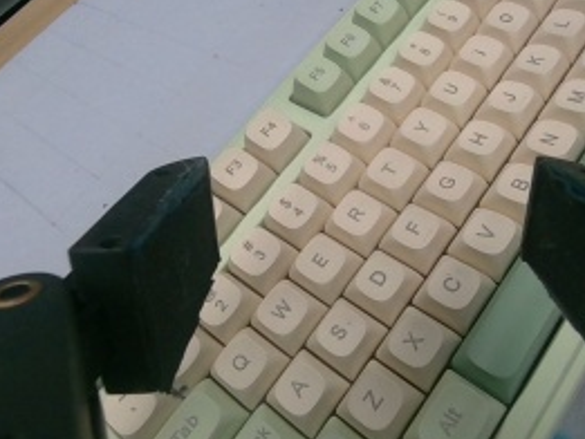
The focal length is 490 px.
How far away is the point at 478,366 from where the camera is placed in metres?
0.12

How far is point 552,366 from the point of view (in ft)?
0.40

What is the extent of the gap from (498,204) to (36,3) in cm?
41.9

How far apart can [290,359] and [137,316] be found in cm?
7.4

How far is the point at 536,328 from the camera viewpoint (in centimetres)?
12.0

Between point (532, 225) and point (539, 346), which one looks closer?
point (532, 225)

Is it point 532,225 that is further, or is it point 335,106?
point 335,106

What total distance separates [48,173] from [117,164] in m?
0.04

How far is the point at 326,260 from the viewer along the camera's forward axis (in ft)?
0.49

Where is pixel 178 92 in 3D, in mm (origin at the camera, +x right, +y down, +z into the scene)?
(-60, -68, 268)

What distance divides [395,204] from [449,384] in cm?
5.8

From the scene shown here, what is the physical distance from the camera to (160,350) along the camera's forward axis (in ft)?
0.27

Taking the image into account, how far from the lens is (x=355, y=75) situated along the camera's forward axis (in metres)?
0.18

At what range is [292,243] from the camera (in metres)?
0.16

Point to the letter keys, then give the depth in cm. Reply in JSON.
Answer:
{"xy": [364, 278], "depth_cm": 14.2}

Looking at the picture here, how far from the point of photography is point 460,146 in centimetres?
15.2

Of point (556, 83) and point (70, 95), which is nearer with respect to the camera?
point (556, 83)

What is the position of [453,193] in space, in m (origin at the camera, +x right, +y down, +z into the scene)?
(0.050, -0.008, 0.145)
